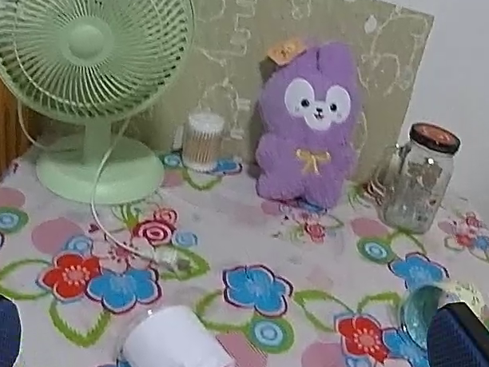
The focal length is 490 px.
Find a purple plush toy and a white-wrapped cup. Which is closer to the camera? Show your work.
Purple plush toy: pixel (311, 102), depth ~ 64.0 cm
White-wrapped cup: pixel (173, 355), depth ~ 33.0 cm
Comparison: 33.0 < 64.0
Closer to the camera: white-wrapped cup
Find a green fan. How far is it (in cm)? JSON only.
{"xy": [89, 23], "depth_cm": 45.1}
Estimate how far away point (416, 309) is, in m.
0.47
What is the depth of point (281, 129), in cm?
65.1
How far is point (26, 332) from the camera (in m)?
0.39
